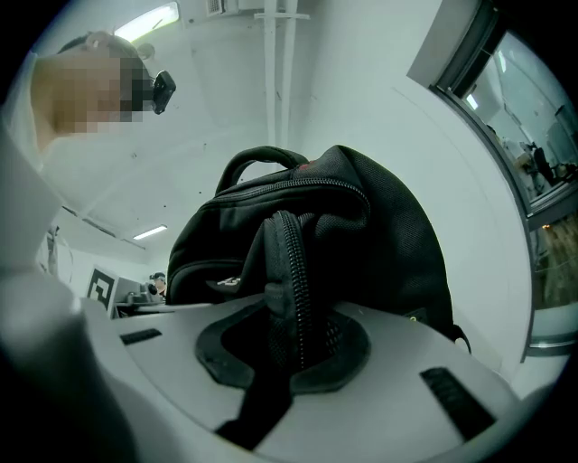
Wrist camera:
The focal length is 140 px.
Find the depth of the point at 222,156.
218 cm

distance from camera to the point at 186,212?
315 cm

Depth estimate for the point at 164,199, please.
247 cm

